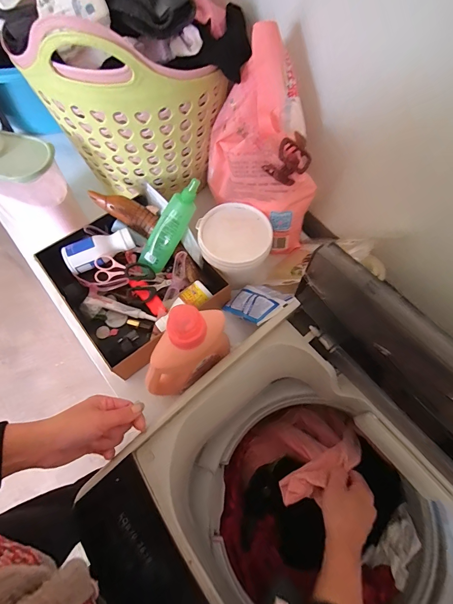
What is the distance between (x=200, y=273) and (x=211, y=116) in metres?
0.28

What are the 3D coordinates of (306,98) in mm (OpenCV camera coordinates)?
(136, -343, 546)

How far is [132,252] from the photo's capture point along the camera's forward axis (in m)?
0.63

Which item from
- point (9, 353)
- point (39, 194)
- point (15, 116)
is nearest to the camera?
point (39, 194)

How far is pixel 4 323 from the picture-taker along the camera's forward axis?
140.2 cm

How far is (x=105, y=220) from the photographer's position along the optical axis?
2.064ft

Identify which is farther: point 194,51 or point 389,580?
point 389,580

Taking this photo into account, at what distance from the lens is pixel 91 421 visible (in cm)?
39.5

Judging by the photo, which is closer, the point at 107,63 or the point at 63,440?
the point at 63,440

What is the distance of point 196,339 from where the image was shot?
1.259 feet

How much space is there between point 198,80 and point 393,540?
2.742 ft

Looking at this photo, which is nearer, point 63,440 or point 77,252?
point 63,440

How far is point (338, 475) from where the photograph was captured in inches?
18.66

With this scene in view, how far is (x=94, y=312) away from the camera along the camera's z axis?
1.998ft

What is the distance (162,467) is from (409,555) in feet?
1.51

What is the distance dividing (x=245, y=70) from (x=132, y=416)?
54.0cm

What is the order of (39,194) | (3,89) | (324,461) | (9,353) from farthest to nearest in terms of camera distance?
(9,353)
(3,89)
(39,194)
(324,461)

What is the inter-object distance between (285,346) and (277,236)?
23.7 cm

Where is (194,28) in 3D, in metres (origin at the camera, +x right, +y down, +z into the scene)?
(-0.044, -0.375, 0.443)

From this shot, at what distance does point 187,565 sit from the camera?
1.248 ft

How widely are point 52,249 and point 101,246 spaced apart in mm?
91

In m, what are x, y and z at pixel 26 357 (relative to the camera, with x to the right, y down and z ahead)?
(-0.838, 0.231, 1.357)

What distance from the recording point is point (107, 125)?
0.51 metres
